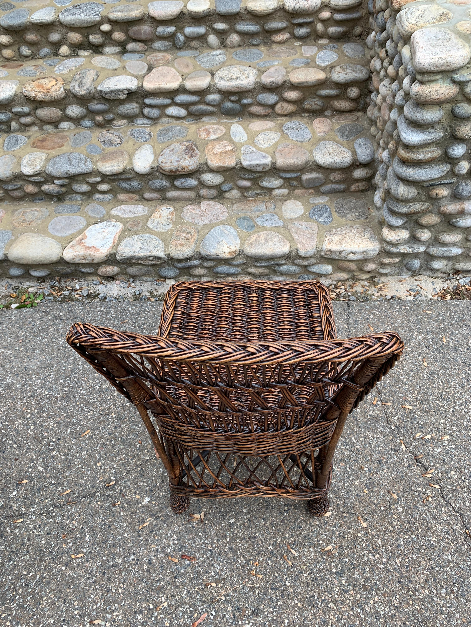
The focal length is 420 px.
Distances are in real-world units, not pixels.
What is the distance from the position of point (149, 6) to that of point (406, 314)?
103 inches

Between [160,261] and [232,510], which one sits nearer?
[232,510]

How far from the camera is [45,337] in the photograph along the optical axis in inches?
91.7

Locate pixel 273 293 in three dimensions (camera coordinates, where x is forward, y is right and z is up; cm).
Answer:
(172, 16, 8)

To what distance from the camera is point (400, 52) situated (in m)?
2.09

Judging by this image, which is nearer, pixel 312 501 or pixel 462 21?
pixel 312 501

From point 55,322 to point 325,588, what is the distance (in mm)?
1905

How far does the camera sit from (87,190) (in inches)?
109

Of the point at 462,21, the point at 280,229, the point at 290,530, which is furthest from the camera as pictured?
the point at 280,229

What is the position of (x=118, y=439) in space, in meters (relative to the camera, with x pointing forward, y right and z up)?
(1.84, -0.52, -0.56)

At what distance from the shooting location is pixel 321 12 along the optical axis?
2.74 meters

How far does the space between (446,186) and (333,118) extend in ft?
3.27

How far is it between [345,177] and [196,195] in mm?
956

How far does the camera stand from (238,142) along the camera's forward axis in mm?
2691

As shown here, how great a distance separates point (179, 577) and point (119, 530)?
0.28 metres

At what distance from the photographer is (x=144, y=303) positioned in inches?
97.9

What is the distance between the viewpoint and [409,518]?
1543 mm

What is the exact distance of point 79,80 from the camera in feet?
9.16

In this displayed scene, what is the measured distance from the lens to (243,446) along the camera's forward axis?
1.25m

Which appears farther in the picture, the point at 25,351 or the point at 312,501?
the point at 25,351

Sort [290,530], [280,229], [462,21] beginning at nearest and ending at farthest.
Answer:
[290,530] → [462,21] → [280,229]

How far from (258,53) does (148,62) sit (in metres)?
0.77

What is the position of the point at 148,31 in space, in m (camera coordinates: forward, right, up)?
(2.87, -0.60, 1.95)
